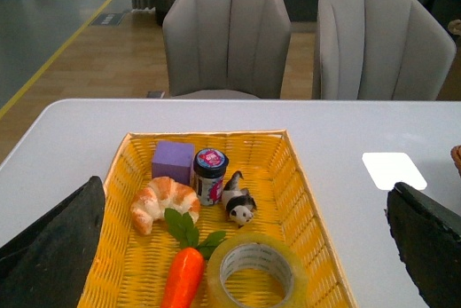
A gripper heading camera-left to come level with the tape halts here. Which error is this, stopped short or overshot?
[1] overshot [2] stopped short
[1] overshot

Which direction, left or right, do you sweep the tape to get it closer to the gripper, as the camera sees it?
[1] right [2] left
[2] left

